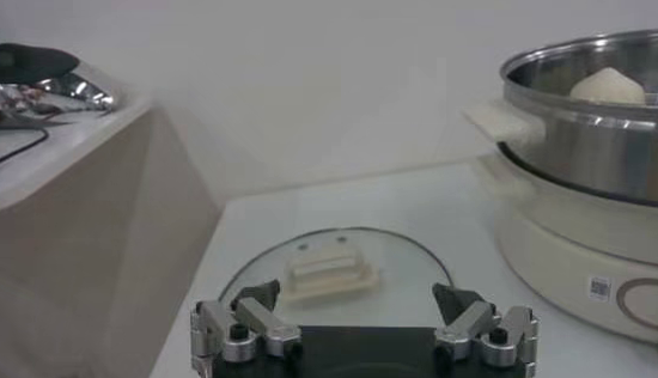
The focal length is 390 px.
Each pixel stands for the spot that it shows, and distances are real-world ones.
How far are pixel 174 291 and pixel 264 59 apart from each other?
0.521 metres

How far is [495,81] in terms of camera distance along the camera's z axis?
0.646m

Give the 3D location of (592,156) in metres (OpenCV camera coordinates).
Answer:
(0.200, -0.025, 0.290)

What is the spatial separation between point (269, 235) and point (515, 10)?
1.676 ft

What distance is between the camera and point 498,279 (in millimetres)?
443

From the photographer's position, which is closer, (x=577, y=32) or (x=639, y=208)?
(x=639, y=208)

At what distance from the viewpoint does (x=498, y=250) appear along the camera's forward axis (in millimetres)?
486

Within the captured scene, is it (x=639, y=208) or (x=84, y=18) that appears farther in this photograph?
(x=84, y=18)

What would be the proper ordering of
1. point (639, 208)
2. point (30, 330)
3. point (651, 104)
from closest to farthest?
point (639, 208)
point (651, 104)
point (30, 330)

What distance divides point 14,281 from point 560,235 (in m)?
0.991

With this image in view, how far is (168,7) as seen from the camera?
60.1 cm

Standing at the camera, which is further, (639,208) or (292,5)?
(292,5)

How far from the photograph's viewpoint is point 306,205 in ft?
2.180

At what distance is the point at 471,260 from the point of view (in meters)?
0.479

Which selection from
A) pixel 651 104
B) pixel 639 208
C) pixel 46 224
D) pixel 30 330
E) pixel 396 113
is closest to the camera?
pixel 639 208

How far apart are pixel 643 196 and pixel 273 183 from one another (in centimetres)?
56.3

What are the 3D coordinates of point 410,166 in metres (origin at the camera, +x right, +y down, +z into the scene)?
(0.150, -0.040, 0.714)

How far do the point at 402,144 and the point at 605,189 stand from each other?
1.375 ft

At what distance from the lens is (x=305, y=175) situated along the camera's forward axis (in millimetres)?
723

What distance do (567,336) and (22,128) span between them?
72.7 centimetres

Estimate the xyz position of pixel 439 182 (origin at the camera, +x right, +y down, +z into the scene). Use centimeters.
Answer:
(18.6, -1.1, 65.4)

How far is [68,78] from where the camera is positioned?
0.581 meters

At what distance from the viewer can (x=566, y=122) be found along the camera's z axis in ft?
0.976
